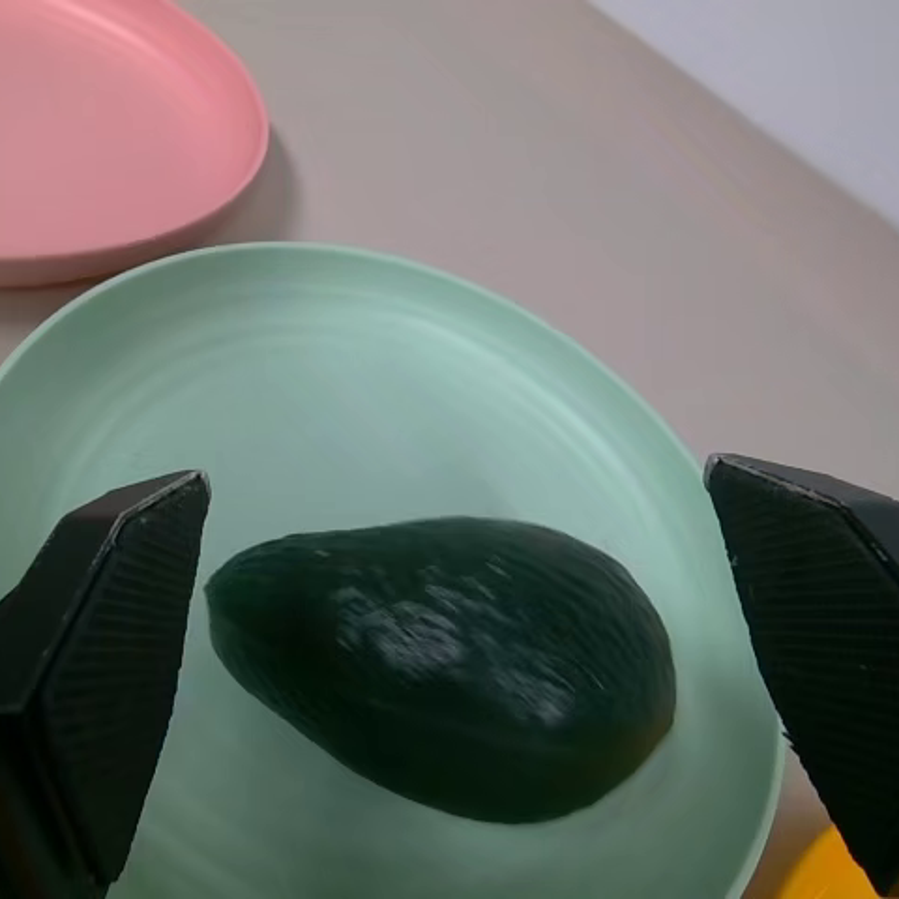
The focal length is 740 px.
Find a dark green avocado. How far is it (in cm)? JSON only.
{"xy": [454, 665], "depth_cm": 11.6}
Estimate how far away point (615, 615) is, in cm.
13.3
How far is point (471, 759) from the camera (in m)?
0.117
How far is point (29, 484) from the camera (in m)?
0.152
